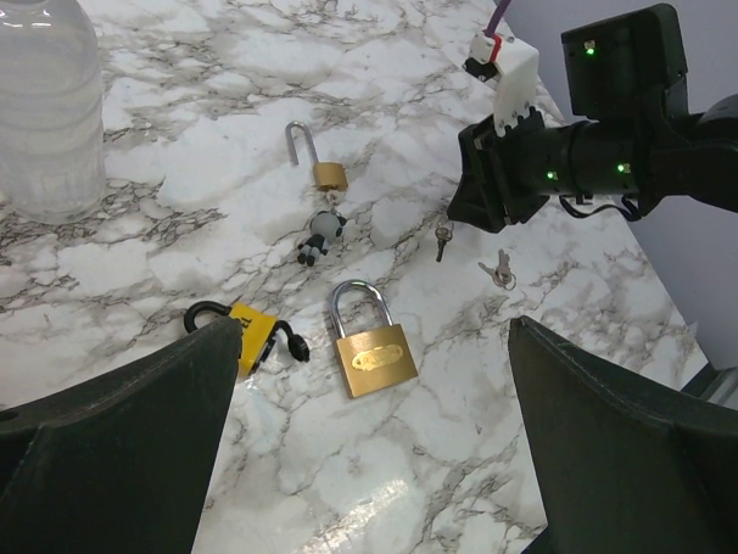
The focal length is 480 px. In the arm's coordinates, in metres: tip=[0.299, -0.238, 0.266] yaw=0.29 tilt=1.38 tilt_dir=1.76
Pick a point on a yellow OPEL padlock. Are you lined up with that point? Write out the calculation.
Yellow OPEL padlock: at (258, 337)
Spot straight below the gripper: (225, 434)
Offset right in the image ≈ 0.009 m
Offset up in the image ≈ 0.065 m
Image right, in the arm's axes = (cos(yaw), sin(yaw)) = (cos(0.29), sin(0.29)) = (0.958, 0.286)
Image up, in the arm's axes = (-sin(yaw), cos(yaw)) = (-0.286, 0.958)
Move = offset right × image right + offset up × image up = 0.009 × (0.958, 0.286) + 0.065 × (-0.286, 0.958) = (-0.010, 0.065) m
New position = tip + move = (0.299, -0.238) + (-0.010, 0.065) = (0.289, -0.173) m
Length of the move = √((-0.010)² + 0.065²) = 0.066 m
Lined up (within 0.02 m)? 0.066 ≥ 0.02, so no
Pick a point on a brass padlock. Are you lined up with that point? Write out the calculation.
Brass padlock: at (378, 362)
Spot straight below the gripper: (225, 434)
Offset right in the image ≈ 0.114 m
Offset up in the image ≈ 0.065 m
Image right, in the arm's axes = (cos(yaw), sin(yaw)) = (cos(0.29), sin(0.29)) = (0.958, 0.286)
Image up, in the arm's axes = (-sin(yaw), cos(yaw)) = (-0.286, 0.958)
Move = offset right × image right + offset up × image up = 0.114 × (0.958, 0.286) + 0.065 × (-0.286, 0.958) = (0.091, 0.095) m
New position = tip + move = (0.299, -0.238) + (0.091, 0.095) = (0.390, -0.143) m
Length of the move = √(0.091² + 0.095²) = 0.132 m
Lined up (within 0.02 m)? 0.132 ≥ 0.02, so no
